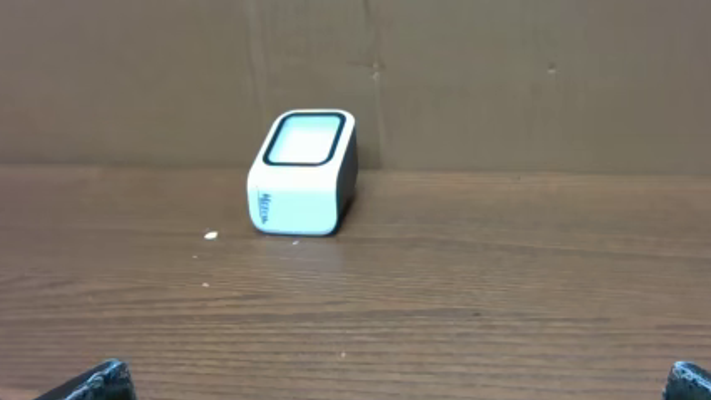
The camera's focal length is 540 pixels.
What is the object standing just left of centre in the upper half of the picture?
A small white box-like object with rounded corners
which is deeper the brown cardboard wall at pixel (619,29) or the point at (116,380)
Reply in plain English.
Looks like the brown cardboard wall at pixel (619,29).
Tell me the distance between the camera and the point at (460,144). [millimeters] Reply in plain English.
Its depth is about 629 millimeters.
Next: the point at (447,364) or the point at (479,12), which is closer to the camera? Reply in plain English.
The point at (447,364) is closest.
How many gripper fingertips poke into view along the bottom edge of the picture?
Two
Checking: how far is the point at (447,364) from the brown cardboard wall at pixel (619,29) (millimeters)? Reply in plain English.
Just about 390 millimeters.
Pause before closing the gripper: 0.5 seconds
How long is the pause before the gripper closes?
The pause before the gripper closes is 0.5 seconds.
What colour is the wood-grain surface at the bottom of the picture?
The wood-grain surface is brown.
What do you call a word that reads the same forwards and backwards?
A palindrome
